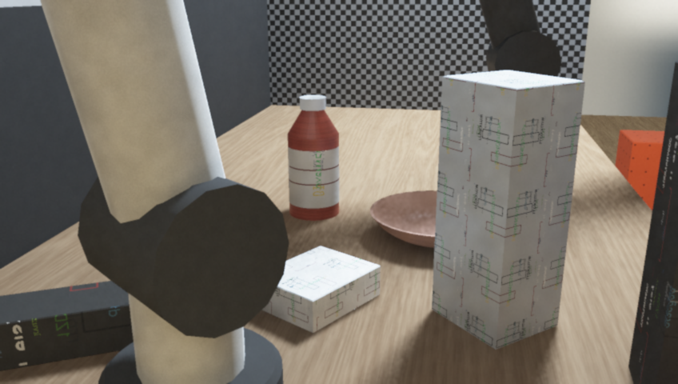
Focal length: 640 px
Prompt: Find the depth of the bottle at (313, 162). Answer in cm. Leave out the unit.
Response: 72.5

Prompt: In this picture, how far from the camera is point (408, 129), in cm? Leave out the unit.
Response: 122.6

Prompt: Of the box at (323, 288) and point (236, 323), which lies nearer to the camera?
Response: point (236, 323)

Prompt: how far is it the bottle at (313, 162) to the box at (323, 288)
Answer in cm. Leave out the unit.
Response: 23.9

